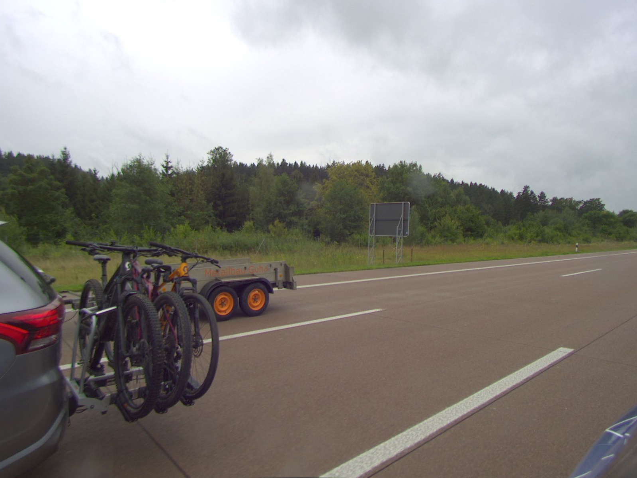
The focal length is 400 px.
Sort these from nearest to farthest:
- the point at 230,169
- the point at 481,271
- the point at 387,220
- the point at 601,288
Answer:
the point at 601,288
the point at 481,271
the point at 387,220
the point at 230,169

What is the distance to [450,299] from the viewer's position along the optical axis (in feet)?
31.5

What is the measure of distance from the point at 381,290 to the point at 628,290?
23.2 feet

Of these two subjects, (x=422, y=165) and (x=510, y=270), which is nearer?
(x=510, y=270)

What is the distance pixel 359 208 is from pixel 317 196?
851cm

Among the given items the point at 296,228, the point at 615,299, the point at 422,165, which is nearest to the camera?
the point at 615,299

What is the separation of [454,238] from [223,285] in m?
53.8

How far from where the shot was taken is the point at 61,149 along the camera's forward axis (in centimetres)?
6068

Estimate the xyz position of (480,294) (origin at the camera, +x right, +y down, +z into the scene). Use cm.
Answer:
(416, 139, 1039)

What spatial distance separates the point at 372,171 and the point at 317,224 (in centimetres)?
1174

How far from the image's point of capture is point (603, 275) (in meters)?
16.2

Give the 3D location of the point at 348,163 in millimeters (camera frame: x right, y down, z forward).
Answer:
(4254, -10311, 55963)

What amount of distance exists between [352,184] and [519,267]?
3087 cm

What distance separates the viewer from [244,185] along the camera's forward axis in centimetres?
6405

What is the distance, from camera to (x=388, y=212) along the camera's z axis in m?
25.1

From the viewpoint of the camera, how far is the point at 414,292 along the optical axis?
1073cm

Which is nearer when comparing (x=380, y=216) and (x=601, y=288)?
(x=601, y=288)

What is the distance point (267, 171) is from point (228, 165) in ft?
25.1

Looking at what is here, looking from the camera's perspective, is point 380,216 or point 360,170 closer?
point 380,216

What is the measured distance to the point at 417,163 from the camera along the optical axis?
216 feet

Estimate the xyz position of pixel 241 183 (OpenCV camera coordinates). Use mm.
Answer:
(-12599, -8704, 64196)

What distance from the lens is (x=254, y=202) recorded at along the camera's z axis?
5672 centimetres

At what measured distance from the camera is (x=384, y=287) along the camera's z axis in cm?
1160
